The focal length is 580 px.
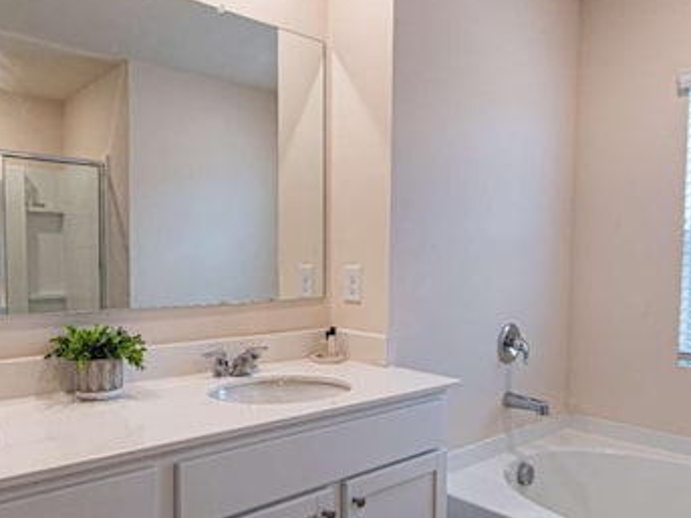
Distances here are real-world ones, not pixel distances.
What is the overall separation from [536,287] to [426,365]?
2.63 feet

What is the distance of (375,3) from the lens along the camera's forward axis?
6.64 feet

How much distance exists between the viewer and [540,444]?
2.53 m

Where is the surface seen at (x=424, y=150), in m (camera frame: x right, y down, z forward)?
(0.27, -0.37, 2.08)

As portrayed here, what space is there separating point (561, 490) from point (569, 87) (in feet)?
5.84

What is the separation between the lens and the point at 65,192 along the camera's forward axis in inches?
60.7

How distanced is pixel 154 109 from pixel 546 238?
1.78 m

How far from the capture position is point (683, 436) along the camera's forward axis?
8.08ft

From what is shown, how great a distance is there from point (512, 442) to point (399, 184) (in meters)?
1.24

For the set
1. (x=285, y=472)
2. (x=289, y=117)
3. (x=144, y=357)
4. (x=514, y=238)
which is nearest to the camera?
(x=285, y=472)

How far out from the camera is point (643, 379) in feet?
8.46

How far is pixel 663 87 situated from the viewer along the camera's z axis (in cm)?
256

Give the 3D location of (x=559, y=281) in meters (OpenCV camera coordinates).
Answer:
(0.98, 0.11, 2.76)

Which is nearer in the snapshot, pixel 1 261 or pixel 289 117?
pixel 1 261

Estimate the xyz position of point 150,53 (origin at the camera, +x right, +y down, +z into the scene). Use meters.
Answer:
(-0.59, -0.61, 1.75)

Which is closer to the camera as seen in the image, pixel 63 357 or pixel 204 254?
pixel 63 357

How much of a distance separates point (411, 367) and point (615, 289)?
1183 mm

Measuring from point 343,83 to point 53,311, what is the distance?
1.26 m

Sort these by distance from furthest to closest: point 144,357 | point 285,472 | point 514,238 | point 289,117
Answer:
1. point 514,238
2. point 289,117
3. point 144,357
4. point 285,472

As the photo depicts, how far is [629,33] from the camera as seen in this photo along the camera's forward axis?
267 centimetres

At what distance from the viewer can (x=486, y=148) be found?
7.68ft

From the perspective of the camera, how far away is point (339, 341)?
6.81 feet

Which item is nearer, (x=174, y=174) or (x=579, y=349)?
(x=174, y=174)
